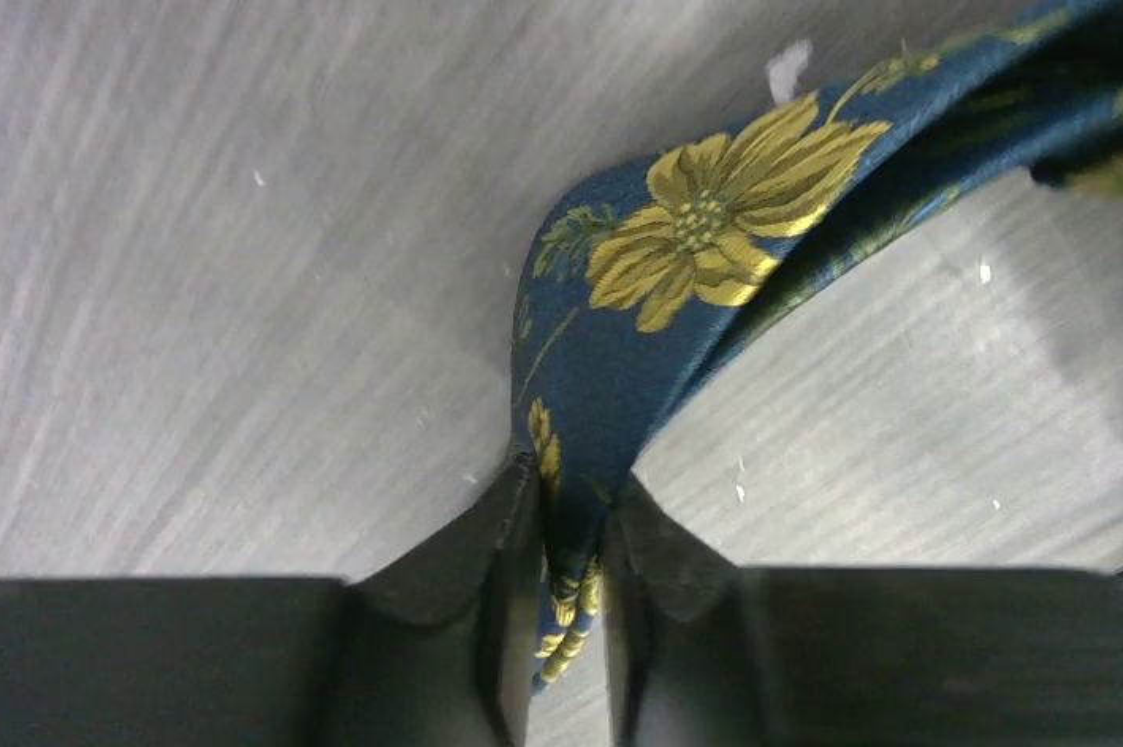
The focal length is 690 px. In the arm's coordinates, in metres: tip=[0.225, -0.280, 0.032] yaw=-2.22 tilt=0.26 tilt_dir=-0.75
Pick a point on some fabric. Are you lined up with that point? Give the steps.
Fabric: pixel (1095, 94)
Where the gripper would land: (567, 417)
Error right in the image: about 0.069 m
Error up in the image: about 0.081 m
Image right, in the arm's axes = (cos(yaw), sin(yaw)) = (cos(-2.22), sin(-2.22)) = (-0.605, -0.797)
Image up, in the arm's axes = (-sin(yaw), cos(yaw)) = (0.797, -0.605)
Move = error right * image right + error up * image up = 0.069 * (-0.605, -0.797) + 0.081 * (0.797, -0.605) = (0.023, -0.104) m
New position = tip + move = (0.225, -0.280) + (0.023, -0.104) = (0.248, -0.384) m
Length of the move = sqrt(0.023^2 + (-0.104)^2) = 0.107 m
Lined up (within 0.02 m)? 0.107 >= 0.02, so no
